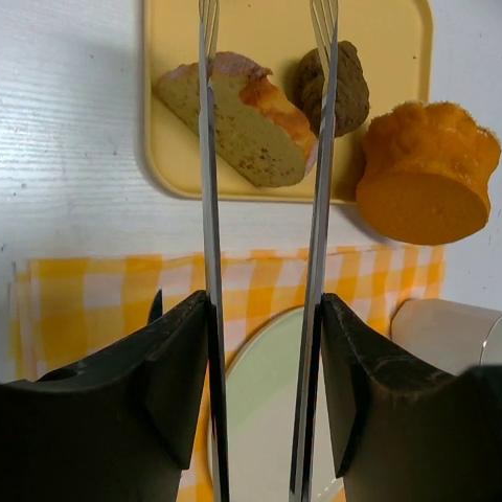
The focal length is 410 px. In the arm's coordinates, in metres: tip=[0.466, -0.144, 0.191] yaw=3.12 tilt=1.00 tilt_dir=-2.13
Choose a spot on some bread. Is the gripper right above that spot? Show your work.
Bread: at (432, 161)
Where the gripper would land: (126, 266)
Error right in the image ≈ 0.201 m
Error up in the image ≈ 0.075 m
Image right, in the arm's axes = (cos(yaw), sin(yaw)) = (cos(3.12), sin(3.12)) = (-1.000, 0.022)
Image up, in the arm's axes = (-sin(yaw), cos(yaw)) = (-0.022, -1.000)
Move = error right · image right + error up · image up = 0.201 · (-1.000, 0.022) + 0.075 · (-0.022, -1.000) = (-0.203, -0.071) m
New position = tip + move = (0.466, -0.144) + (-0.203, -0.071) = (0.263, -0.215) m
Length of the move = √((-0.203)² + (-0.071)²) = 0.215 m
Lined up (within 0.02 m)? 0.215 ≥ 0.02, so no
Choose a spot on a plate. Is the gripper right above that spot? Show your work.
Plate: at (270, 31)
Where the gripper would land: (126, 266)
Error right in the image ≈ 0.117 m
Error up in the image ≈ 0.183 m
Image right, in the arm's axes = (cos(yaw), sin(yaw)) = (cos(3.12), sin(3.12)) = (-1.000, 0.022)
Image up, in the arm's axes = (-sin(yaw), cos(yaw)) = (-0.022, -1.000)
Move = error right · image right + error up · image up = 0.117 · (-1.000, 0.022) + 0.183 · (-0.022, -1.000) = (-0.121, -0.180) m
New position = tip + move = (0.466, -0.144) + (-0.121, -0.180) = (0.345, -0.324) m
Length of the move = √((-0.121)² + (-0.180)²) = 0.217 m
Lined up (within 0.02 m)? 0.217 ≥ 0.02, so no
